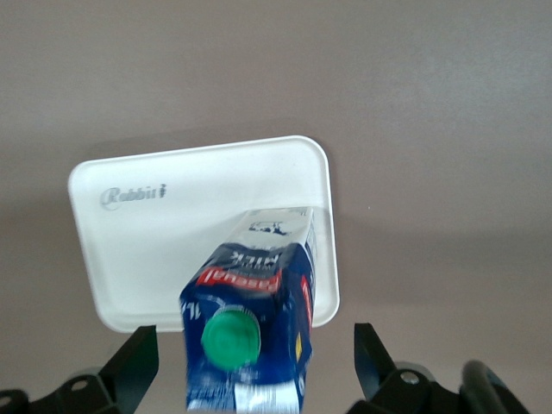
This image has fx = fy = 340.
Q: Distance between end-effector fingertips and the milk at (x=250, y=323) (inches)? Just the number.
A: 0.7
